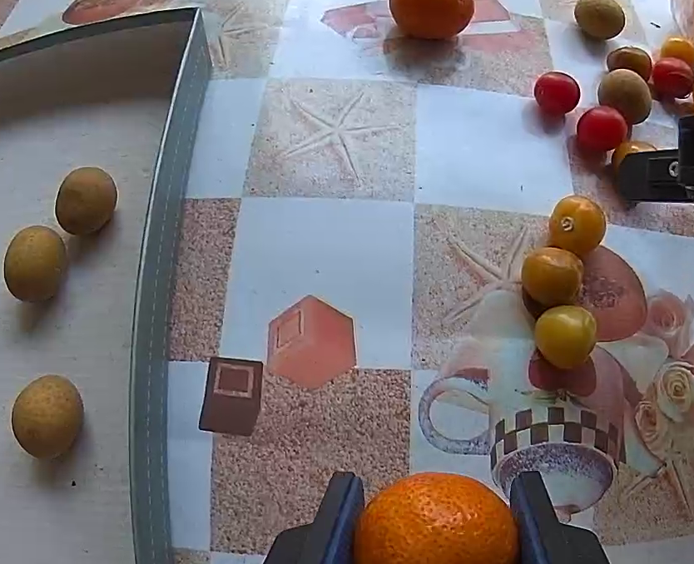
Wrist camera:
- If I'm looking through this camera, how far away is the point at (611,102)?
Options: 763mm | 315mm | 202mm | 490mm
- 202mm
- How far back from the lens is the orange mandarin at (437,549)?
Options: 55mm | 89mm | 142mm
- 89mm
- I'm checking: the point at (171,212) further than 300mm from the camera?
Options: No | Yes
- No
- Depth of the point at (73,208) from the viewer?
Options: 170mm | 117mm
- 170mm
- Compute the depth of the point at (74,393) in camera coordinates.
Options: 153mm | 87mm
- 153mm
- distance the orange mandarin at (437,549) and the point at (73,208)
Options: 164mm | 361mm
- 164mm
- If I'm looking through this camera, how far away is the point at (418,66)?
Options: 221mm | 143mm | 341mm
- 221mm
